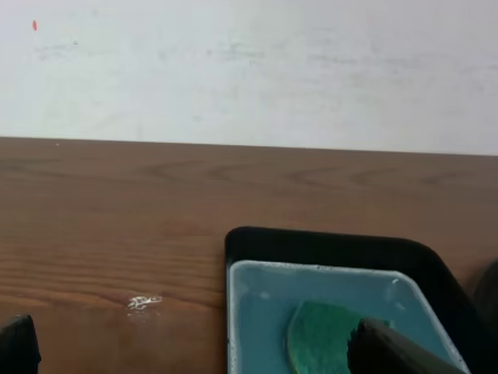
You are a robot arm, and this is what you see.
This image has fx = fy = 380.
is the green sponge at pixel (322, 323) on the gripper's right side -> Yes
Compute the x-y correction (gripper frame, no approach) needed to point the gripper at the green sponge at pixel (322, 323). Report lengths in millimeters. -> 89 mm right, then 123 mm down
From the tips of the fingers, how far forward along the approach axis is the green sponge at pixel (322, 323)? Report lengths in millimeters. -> ~132 mm
